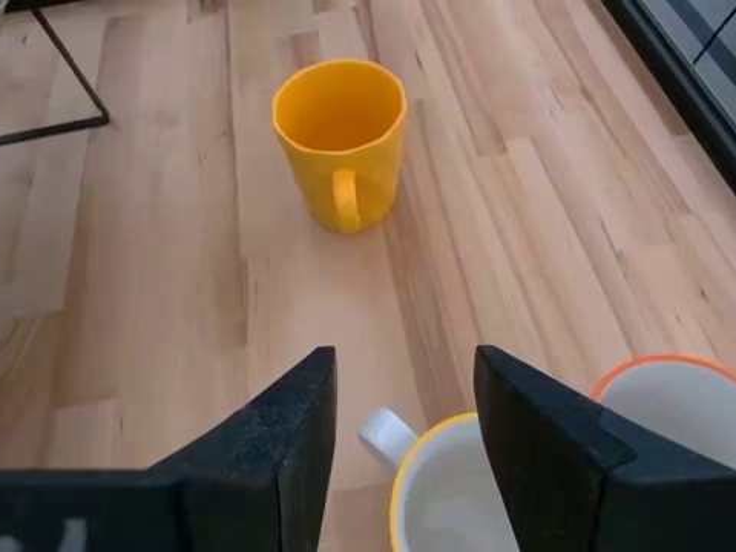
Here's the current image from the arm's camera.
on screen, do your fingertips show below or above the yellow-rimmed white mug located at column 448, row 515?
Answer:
In the picture, the fingertips are above the yellow-rimmed white mug located at column 448, row 515.
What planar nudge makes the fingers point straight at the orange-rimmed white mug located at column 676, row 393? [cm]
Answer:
Slide 13.0 centimeters to the right and 7.3 centimeters down.
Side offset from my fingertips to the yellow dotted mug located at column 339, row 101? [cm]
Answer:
3.3 centimeters to the left, roughly.
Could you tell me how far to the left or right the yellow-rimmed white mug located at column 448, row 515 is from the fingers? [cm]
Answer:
Roughly 2.9 centimeters to the right.
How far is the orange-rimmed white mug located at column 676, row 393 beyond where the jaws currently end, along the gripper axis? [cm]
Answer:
9.7 centimeters or so.
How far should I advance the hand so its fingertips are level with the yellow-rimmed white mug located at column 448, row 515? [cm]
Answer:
9.5 centimeters ahead.
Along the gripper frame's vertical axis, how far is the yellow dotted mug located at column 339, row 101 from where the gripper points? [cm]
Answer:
Jog 4.9 centimeters up.
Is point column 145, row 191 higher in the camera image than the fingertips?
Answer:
Yes.
